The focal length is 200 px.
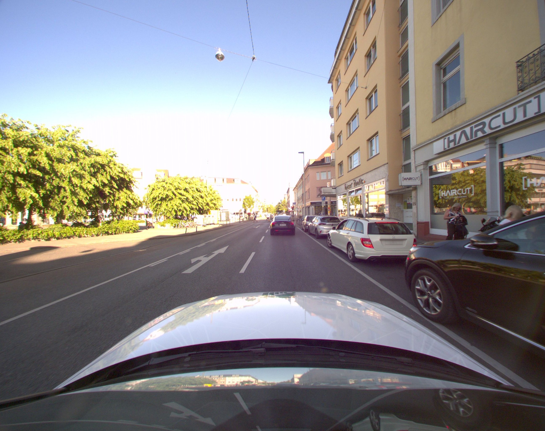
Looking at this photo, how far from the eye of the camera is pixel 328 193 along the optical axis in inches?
936

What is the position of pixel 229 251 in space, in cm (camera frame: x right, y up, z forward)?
(-197, -155, 857)

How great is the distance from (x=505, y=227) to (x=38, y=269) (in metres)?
11.5

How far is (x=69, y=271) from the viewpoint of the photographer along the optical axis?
637cm

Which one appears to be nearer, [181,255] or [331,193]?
[181,255]

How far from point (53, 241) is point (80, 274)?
12.1 metres

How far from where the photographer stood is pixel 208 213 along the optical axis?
113 ft

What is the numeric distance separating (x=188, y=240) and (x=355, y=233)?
1106cm

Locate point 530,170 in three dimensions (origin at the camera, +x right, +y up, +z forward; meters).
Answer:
(12.07, 2.03, 9.68)

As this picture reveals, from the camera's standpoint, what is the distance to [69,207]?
15.2m

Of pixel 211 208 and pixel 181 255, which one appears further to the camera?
pixel 211 208

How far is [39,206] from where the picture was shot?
13377mm

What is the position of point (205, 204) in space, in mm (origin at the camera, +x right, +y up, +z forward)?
(-10694, 1476, 30619)

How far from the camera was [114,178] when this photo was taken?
687 inches

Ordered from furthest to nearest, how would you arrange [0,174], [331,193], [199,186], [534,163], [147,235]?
[199,186] → [331,193] → [147,235] → [0,174] → [534,163]

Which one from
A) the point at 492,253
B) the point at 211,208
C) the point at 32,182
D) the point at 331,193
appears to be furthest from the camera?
the point at 211,208

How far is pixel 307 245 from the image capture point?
391 inches

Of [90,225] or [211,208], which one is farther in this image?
[211,208]

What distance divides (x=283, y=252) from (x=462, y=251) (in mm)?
6183

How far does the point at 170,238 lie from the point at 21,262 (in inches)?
304

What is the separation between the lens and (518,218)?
2.02 meters

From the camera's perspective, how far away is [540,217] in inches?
76.4

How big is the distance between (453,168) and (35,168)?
23860 millimetres
